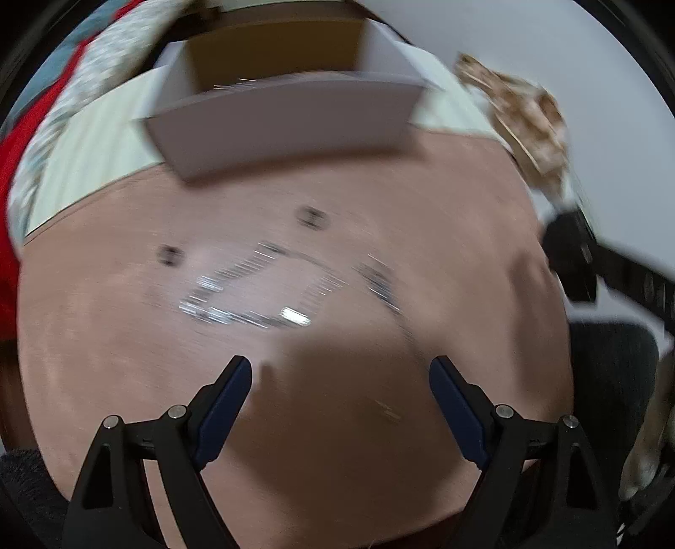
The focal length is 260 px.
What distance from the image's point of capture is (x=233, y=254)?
0.152 metres

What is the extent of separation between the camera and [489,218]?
18.9 centimetres

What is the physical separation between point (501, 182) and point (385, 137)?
0.422 feet

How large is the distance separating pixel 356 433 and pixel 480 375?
0.097 meters

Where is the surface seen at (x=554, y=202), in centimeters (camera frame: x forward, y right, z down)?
(52.3, 62.1, -24.4)

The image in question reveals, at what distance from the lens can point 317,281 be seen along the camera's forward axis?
6.15 inches

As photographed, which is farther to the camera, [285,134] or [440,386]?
[285,134]

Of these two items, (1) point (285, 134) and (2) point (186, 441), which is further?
(1) point (285, 134)

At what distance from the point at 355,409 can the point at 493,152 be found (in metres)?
0.273

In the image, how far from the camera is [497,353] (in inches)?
6.49

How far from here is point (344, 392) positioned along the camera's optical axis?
14.5cm

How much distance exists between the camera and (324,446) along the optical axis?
136 millimetres

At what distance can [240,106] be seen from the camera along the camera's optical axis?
0.109 meters

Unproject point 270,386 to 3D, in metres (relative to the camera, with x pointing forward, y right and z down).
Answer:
(0.139, -0.040, 0.058)

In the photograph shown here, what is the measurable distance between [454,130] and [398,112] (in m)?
0.108

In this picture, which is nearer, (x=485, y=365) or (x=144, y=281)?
(x=144, y=281)

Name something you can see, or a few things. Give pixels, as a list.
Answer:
- silver chain bracelet (252, 291)

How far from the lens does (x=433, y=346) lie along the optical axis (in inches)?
6.24
